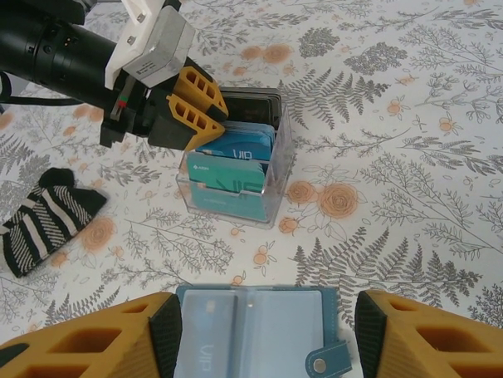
### Tell me the up/down offset of the card holder seen at x=251, y=336 relative to the end effector's line of sight in the wrist image. Report lengths in mm.
174 millimeters down in the tool frame.

### I want to know how far the card holder seen at x=251, y=336 is from the camera. Report lengths in mm.
Looks like 289 millimeters.

### How far away along the pointing direction is the striped black-and-white sock seen at x=63, y=210 from the gripper fingertips? Report lengths in mm.
296 millimeters forward.

### Left of the end effector or right of it, where's the striped black-and-white sock seen at x=63, y=210?
Pretty sure it's left.

### Which way must you shift to be aligned with the card holder seen at x=251, y=336: left or right?
The card holder seen at x=251, y=336? left.

